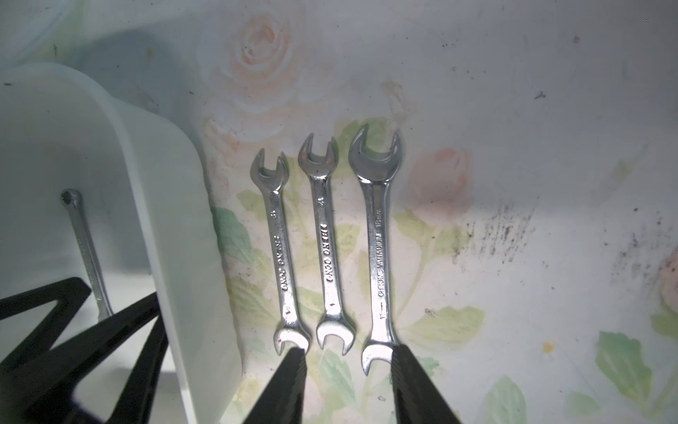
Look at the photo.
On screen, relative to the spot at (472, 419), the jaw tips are higher.
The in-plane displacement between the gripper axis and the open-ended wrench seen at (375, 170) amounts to 2 cm to the right and 4 cm up.
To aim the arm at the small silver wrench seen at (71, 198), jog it 23 cm to the left and 1 cm up.
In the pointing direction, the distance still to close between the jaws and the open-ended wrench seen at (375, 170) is 10 cm.
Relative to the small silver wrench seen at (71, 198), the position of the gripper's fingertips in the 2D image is lower.
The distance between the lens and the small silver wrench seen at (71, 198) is 20 cm.
